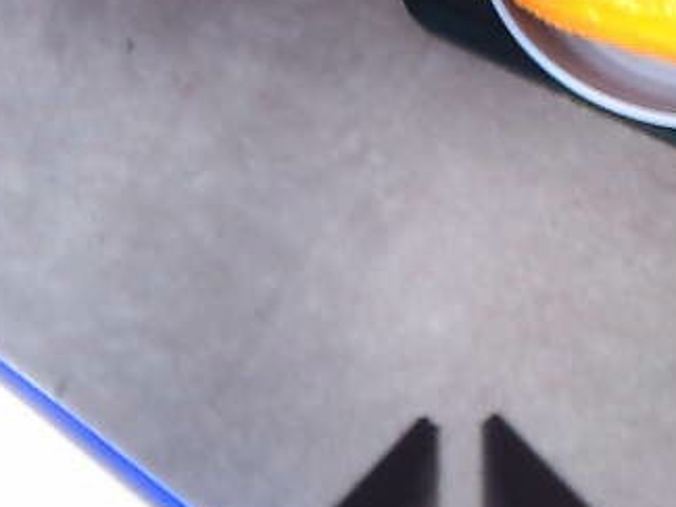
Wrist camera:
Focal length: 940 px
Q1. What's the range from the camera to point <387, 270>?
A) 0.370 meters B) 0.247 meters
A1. A

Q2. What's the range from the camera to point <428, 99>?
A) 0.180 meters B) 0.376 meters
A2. B

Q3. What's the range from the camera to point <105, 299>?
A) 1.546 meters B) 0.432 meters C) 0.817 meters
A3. B

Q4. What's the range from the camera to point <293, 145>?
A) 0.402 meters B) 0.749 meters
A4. A

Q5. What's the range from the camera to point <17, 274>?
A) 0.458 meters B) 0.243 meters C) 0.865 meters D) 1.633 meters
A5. A

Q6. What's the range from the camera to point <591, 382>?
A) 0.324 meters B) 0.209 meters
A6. A

